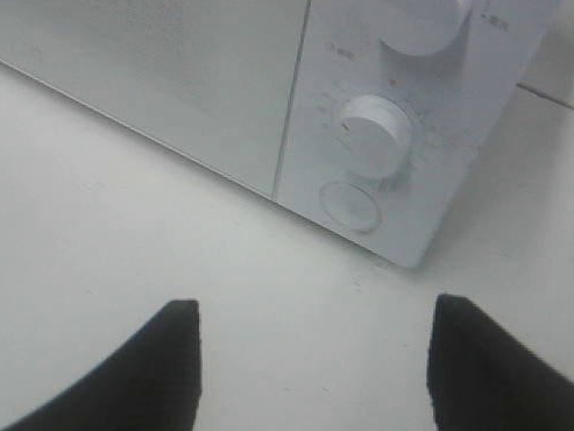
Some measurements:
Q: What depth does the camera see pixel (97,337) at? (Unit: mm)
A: 314 mm
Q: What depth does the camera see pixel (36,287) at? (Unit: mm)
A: 326 mm
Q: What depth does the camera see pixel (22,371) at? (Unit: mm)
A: 299 mm
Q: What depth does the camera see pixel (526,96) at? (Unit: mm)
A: 494 mm
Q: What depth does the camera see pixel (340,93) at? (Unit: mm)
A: 275 mm
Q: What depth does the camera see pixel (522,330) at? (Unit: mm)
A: 353 mm
